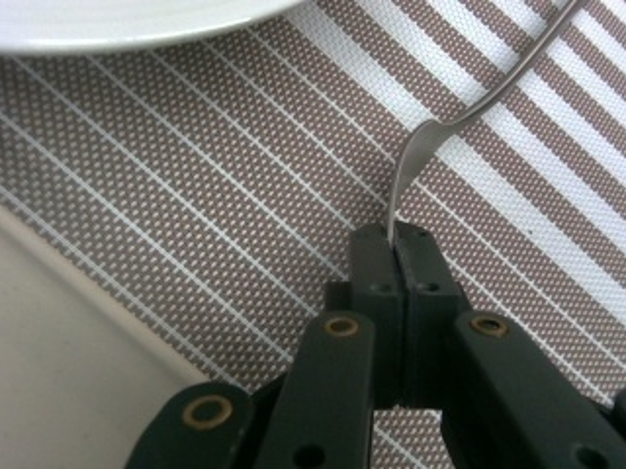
<question>How far back from the lens is the striped placemat at (564, 217)?
A. 9.1 cm
B. 13.6 cm
C. 6.1 cm</question>
<answer>B</answer>
<question>how far away is the thin metal utensil at (484, 102) from the camera in this shot
A. 21.7 cm
B. 13.7 cm</question>
<answer>B</answer>
<question>checking depth order, the spot at pixel (51, 163) or the spot at pixel (515, 251) nearer the camera?
A. the spot at pixel (51, 163)
B. the spot at pixel (515, 251)</question>
<answer>A</answer>
<question>Measure the striped placemat at (564, 217) to the spot at pixel (619, 272), straight line.
A. 3.9 cm
B. 2.8 cm</question>
<answer>B</answer>
<question>the depth at the spot at pixel (437, 77)?
A. 8.3 cm
B. 13.7 cm</question>
<answer>B</answer>
<question>Where along the depth axis is the spot at pixel (222, 90), counting from the camera?
A. 20.0 cm
B. 11.9 cm</question>
<answer>B</answer>
<question>What distance separates the spot at pixel (619, 272) from the camera?
A. 13.7 cm
B. 24.9 cm</question>
<answer>A</answer>
